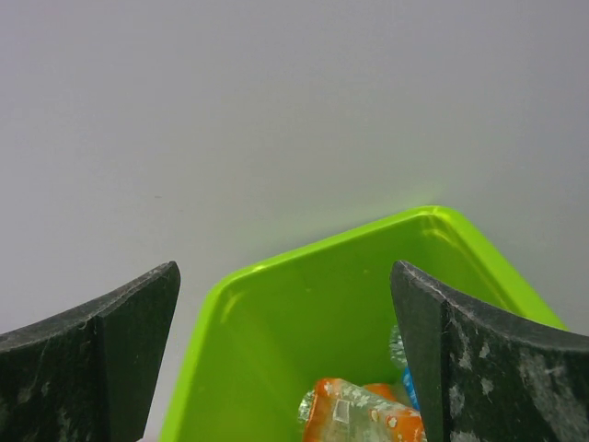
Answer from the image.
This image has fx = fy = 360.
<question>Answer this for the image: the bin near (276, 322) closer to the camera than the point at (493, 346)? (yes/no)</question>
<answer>no</answer>
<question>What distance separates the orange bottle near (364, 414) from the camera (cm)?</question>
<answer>approx. 37.5 cm</answer>
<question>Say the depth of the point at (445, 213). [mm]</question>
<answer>approx. 372 mm</answer>
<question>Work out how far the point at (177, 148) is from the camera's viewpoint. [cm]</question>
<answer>approx. 38.9 cm</answer>
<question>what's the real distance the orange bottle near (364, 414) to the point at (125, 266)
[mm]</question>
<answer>approx. 348 mm</answer>
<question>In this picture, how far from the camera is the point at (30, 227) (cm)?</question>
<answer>approx. 45.5 cm</answer>
